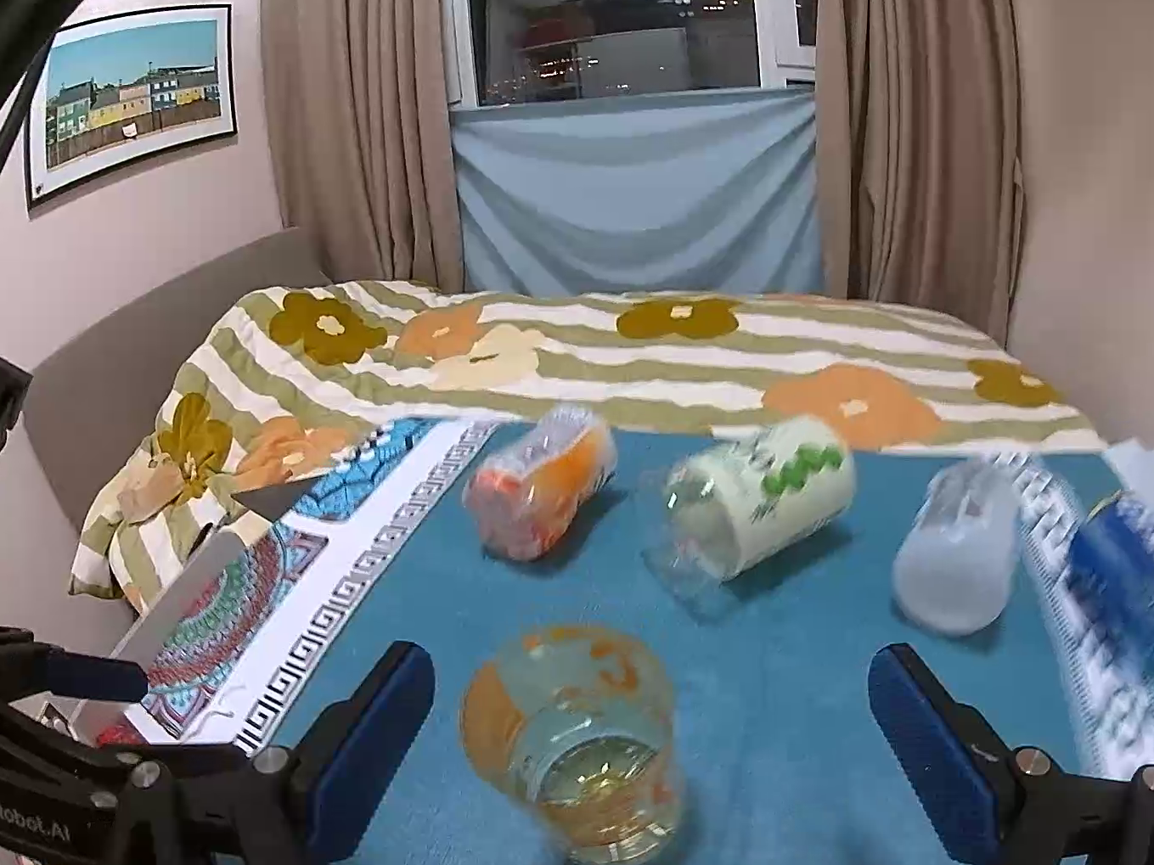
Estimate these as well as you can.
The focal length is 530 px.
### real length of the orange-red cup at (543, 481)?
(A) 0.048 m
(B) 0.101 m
(B)

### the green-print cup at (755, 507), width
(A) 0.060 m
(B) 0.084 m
(A)

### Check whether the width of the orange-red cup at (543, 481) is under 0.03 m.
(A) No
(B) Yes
(A)

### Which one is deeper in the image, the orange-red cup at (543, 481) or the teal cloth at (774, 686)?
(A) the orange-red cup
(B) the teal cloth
(A)

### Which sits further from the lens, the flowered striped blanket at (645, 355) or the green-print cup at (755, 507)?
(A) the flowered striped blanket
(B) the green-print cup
(A)

